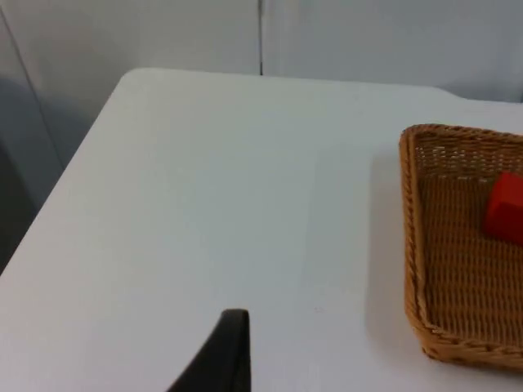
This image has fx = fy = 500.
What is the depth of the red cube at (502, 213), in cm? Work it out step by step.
True size ≈ 6.8 cm
Endpoints: (502, 173), (502, 239)
Size in pixels = 239 - 173 = 66 px
Depth = focal length · true size / size in pixels = 500 · 6.8 / 66 = 51.5 cm
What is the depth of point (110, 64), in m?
0.772
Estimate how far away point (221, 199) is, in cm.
57.5
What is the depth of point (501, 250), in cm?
52.2
